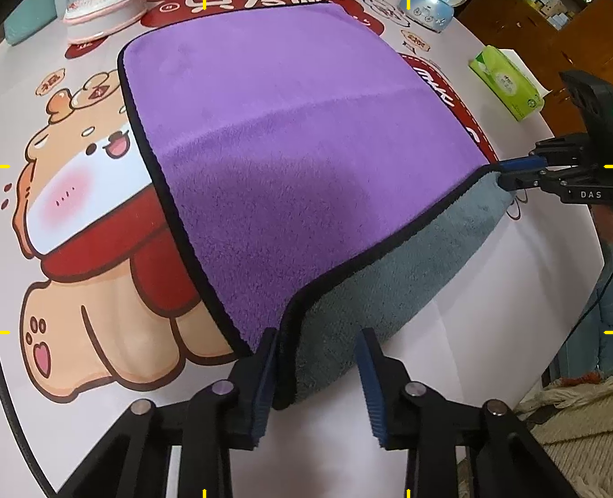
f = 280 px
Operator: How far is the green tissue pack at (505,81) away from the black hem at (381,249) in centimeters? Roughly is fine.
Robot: around 43 centimetres
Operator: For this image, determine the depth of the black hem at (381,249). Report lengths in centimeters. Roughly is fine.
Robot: around 16 centimetres
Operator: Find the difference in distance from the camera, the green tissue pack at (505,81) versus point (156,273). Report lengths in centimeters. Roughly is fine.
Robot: around 18 centimetres
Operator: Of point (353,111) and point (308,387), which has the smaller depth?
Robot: point (308,387)
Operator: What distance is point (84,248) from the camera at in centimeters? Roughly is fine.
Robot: around 12 centimetres
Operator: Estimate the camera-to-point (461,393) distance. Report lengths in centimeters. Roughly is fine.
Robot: around 15 centimetres
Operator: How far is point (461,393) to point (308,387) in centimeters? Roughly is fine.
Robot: around 12 centimetres
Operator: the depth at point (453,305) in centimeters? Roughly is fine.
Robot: around 17 centimetres
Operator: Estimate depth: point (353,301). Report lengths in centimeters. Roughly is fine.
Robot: around 14 centimetres
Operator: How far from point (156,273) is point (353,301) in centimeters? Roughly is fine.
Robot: around 10 centimetres
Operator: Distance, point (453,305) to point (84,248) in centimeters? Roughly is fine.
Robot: around 24 centimetres
